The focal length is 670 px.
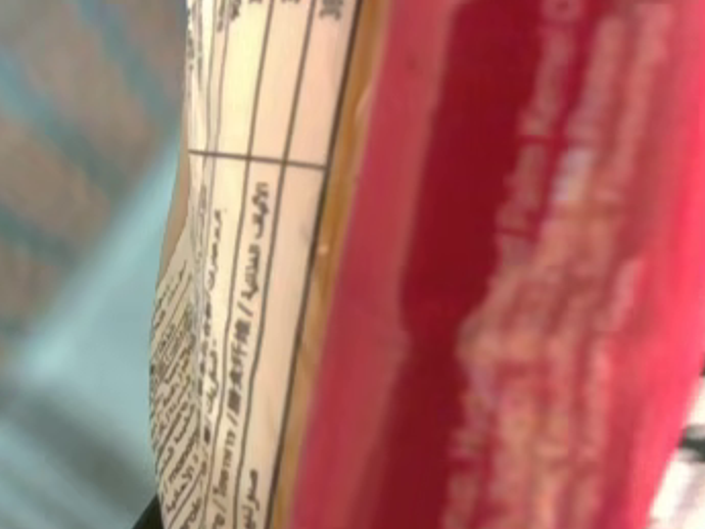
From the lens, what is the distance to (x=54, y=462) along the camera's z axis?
288 mm

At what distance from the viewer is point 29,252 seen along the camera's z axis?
0.251 meters

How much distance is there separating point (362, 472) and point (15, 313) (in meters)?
0.249

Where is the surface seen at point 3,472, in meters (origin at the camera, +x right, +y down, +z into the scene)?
(-0.155, 0.092, 0.286)

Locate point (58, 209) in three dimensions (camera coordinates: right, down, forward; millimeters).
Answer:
(-116, -22, 253)

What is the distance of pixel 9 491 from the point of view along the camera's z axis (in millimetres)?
286

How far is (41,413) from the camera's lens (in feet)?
0.950

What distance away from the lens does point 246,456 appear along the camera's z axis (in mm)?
64

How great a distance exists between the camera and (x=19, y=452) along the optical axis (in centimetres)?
28.7

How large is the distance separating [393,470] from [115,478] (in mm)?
270

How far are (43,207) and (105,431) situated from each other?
0.107m

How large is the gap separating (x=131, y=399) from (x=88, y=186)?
9.8cm

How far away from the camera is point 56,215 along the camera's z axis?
254mm

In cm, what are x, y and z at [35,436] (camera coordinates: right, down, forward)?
(-14.1, 7.7, 28.9)

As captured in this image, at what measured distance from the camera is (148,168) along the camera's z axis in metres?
0.289

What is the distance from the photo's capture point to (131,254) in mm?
302
